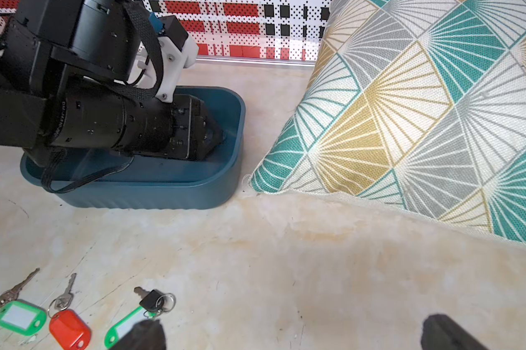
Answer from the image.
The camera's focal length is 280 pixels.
the red oblong plastic tag at (70, 331) approach depth from fingertips ... 116 mm
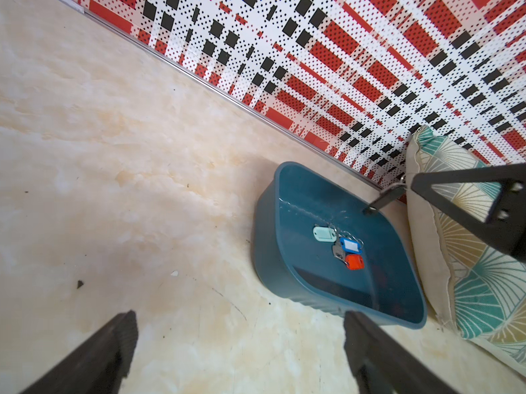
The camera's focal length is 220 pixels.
the pillow at (491, 295) approach depth from fingertips ... 154 mm
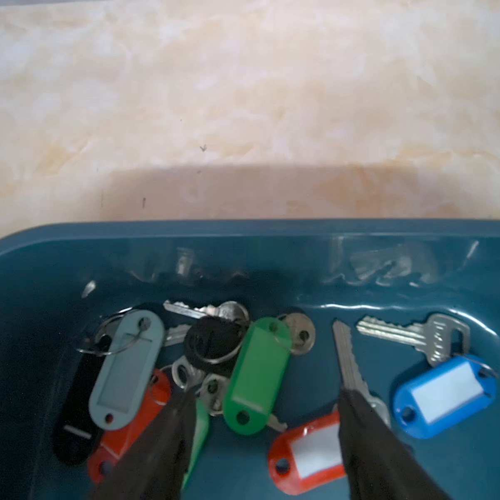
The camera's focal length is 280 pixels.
the blue tag at (452, 391) approach depth from fingertips ... 24 mm
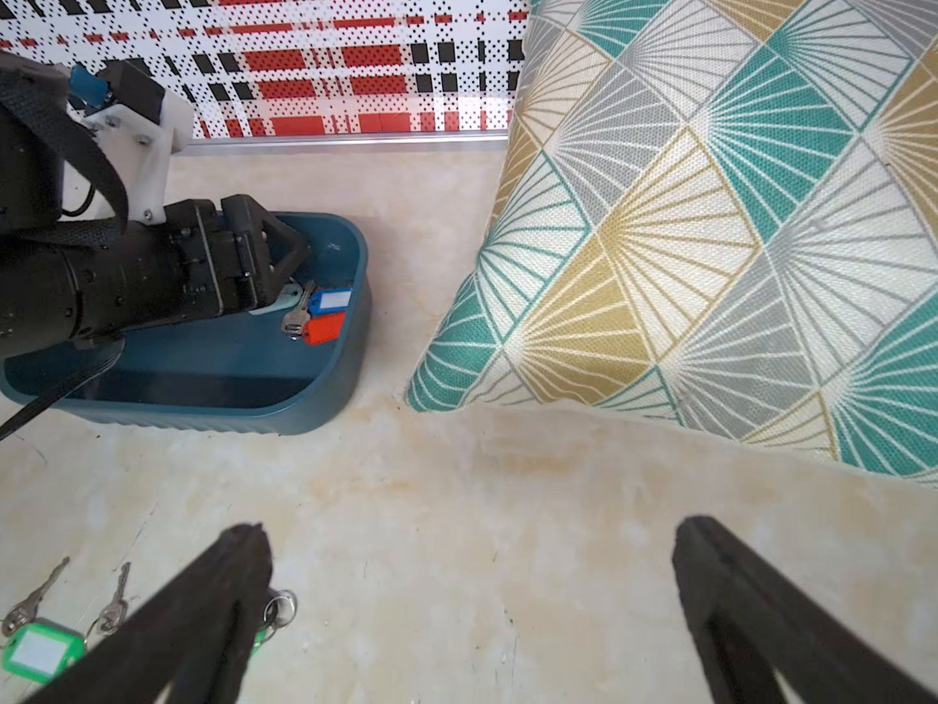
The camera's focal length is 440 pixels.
the teal storage box at (222, 373) approach depth from fingertips ... 235 mm
